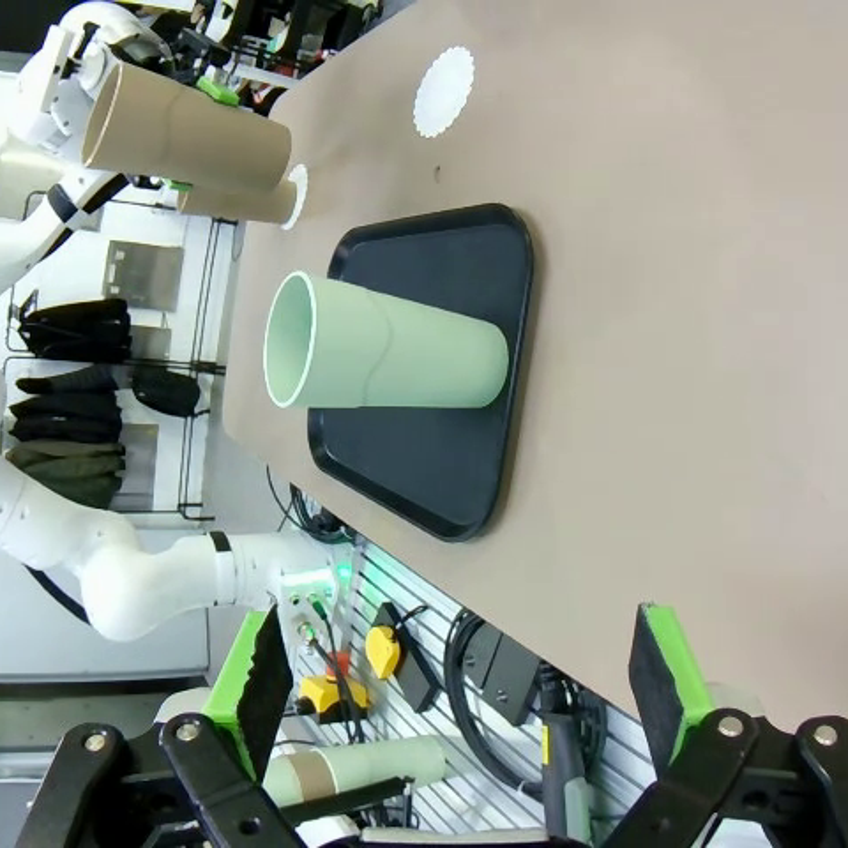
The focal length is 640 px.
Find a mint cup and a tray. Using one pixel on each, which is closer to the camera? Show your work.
Mint cup: pixel (347, 345), depth ≈ 37.7 cm
Tray: pixel (430, 463), depth ≈ 54.5 cm
Depths: 37.7 < 54.5
Answer: mint cup
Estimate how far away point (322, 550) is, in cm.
96.4
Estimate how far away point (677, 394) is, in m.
0.35
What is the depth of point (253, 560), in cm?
92.1
